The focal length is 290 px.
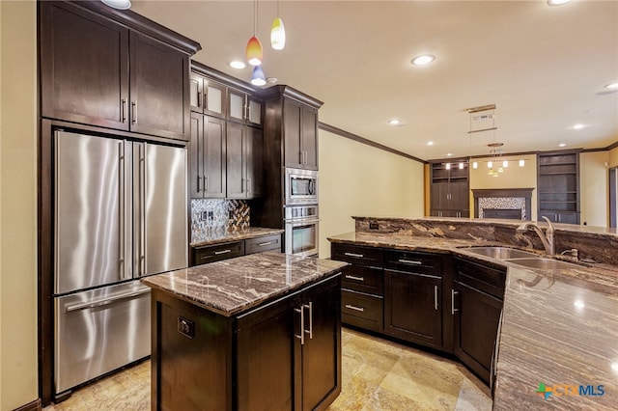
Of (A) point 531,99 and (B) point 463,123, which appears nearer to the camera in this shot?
(A) point 531,99

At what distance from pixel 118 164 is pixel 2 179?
0.63m

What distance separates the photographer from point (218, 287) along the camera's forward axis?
4.80 feet

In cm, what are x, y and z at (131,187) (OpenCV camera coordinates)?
(-138, -14, 229)

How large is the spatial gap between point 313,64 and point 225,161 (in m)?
1.41

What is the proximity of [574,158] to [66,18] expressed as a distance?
34.8ft

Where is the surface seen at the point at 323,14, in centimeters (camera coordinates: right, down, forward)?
(10, -137, 211)

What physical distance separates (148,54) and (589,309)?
3.18 m

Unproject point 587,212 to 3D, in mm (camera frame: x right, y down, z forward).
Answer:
(7426, 193, 7855)

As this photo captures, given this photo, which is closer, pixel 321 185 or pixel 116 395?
pixel 116 395

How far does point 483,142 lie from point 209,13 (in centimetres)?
675

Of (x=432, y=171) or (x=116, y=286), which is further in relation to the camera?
(x=432, y=171)

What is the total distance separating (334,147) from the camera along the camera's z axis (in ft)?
18.0

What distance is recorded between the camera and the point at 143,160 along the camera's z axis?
2355 mm

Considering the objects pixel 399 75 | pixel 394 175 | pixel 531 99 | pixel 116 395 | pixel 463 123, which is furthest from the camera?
pixel 394 175

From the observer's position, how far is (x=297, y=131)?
388cm

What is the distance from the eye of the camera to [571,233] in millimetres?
2170

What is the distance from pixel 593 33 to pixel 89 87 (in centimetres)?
385

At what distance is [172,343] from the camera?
147cm

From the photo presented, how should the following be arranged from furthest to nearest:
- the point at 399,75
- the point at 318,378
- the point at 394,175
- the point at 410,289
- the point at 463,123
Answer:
the point at 394,175, the point at 463,123, the point at 399,75, the point at 410,289, the point at 318,378

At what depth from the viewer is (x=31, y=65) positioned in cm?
183

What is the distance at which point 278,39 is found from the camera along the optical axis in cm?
140

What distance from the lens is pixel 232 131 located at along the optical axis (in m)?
3.42
